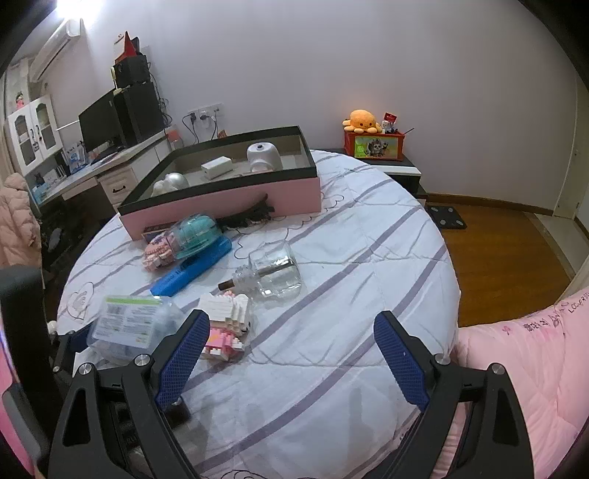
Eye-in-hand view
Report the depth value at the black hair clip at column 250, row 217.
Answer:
27 centimeters
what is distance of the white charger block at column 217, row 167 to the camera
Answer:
38 centimeters
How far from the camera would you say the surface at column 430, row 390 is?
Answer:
6 centimeters
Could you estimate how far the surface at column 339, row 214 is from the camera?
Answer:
26 centimeters
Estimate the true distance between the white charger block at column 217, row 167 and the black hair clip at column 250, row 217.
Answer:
18 centimeters
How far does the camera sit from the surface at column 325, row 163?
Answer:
37 centimeters
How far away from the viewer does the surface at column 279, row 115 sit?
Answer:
120 centimeters
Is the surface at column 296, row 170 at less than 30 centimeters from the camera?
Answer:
yes
